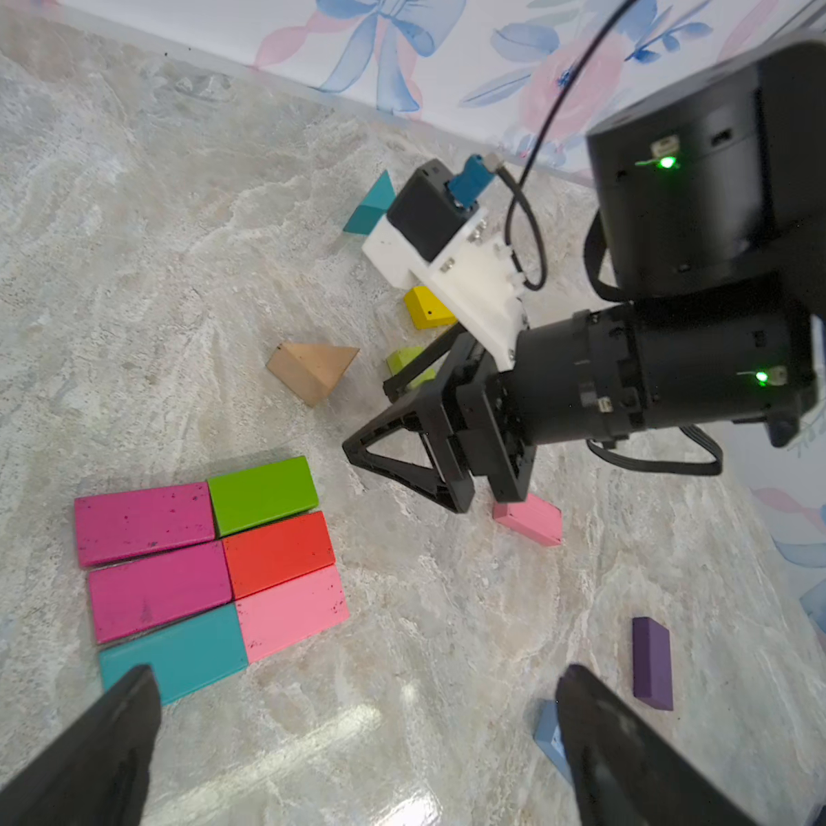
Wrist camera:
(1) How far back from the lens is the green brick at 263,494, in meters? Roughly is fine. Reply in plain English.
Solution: The green brick at 263,494 sits 0.26 meters from the camera.
